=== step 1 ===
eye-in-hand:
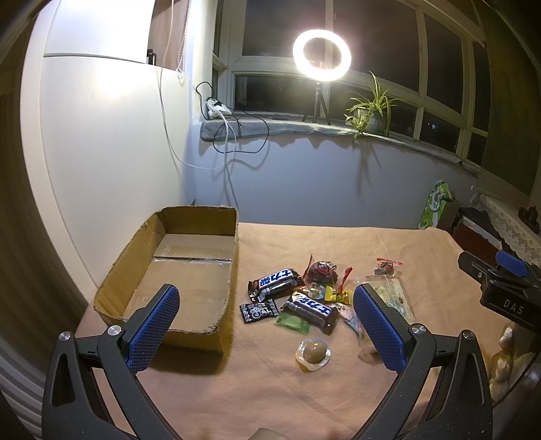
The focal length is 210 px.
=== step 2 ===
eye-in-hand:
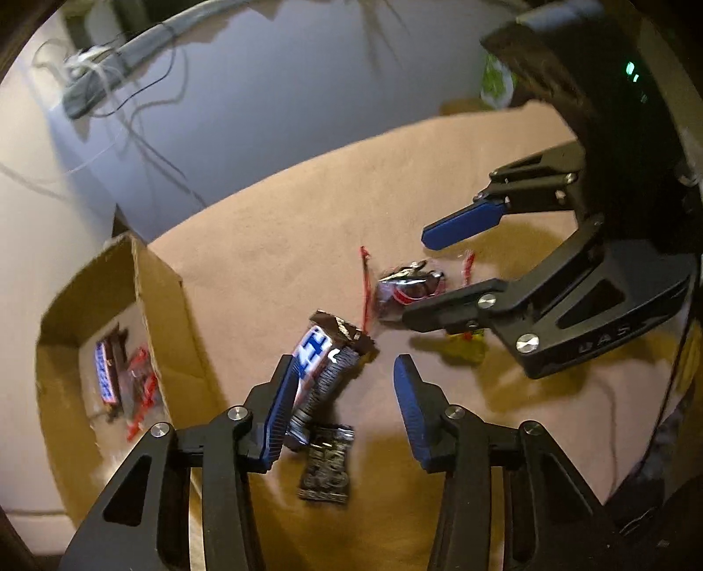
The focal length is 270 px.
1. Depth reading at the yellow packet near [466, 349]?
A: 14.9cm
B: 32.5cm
A: 14.9cm
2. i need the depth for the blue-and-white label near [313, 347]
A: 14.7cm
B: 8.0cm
A: 14.7cm
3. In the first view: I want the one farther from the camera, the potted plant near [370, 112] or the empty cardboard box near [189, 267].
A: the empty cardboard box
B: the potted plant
B: the potted plant
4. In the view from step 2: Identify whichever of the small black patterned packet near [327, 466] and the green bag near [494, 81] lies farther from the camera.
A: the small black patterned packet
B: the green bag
B: the green bag
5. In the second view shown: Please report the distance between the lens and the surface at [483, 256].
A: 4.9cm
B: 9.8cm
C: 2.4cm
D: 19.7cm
D: 19.7cm
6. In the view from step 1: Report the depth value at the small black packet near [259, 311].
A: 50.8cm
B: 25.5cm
B: 25.5cm
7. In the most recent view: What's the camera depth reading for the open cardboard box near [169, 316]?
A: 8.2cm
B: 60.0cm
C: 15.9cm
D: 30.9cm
C: 15.9cm
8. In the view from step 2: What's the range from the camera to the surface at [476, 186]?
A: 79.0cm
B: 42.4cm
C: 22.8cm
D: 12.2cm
C: 22.8cm
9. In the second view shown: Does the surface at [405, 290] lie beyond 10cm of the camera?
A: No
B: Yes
B: Yes
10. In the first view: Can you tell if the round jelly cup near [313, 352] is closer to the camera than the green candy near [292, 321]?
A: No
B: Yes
B: Yes
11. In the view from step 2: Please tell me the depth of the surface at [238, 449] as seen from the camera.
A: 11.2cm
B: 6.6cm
B: 6.6cm
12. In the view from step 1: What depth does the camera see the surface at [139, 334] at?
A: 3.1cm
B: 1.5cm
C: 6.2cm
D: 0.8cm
C: 6.2cm
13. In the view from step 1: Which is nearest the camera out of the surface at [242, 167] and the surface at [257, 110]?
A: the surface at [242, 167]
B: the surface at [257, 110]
A: the surface at [242, 167]
